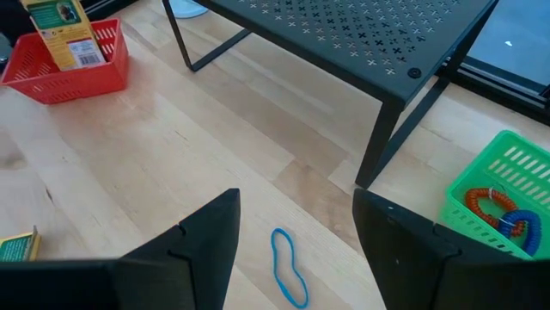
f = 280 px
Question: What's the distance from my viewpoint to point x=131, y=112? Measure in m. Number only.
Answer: 0.408

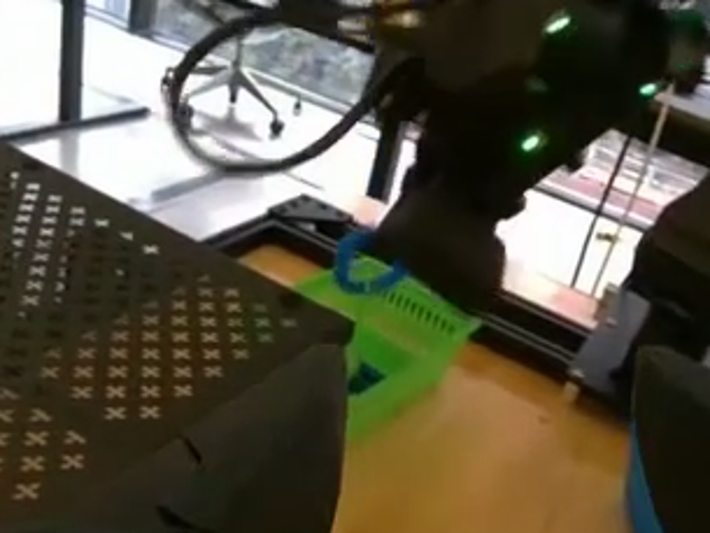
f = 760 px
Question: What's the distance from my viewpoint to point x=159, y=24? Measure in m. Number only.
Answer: 3.793

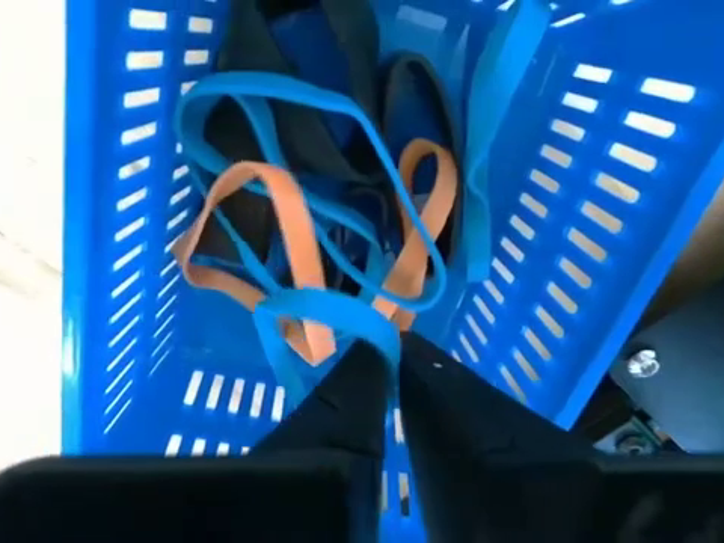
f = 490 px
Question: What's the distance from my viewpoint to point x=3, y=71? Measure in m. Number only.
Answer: 0.127

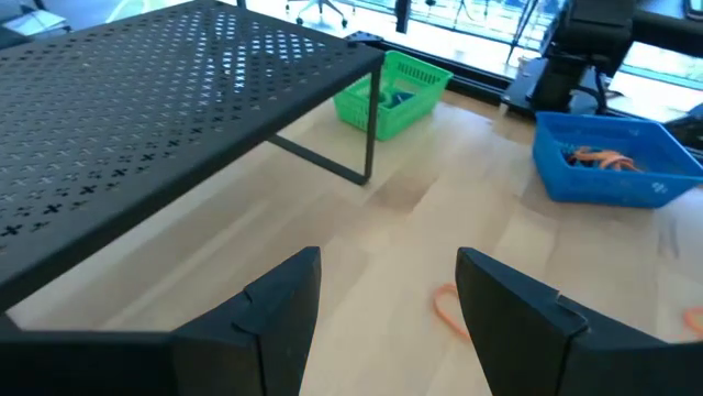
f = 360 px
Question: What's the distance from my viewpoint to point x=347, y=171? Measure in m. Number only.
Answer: 0.426

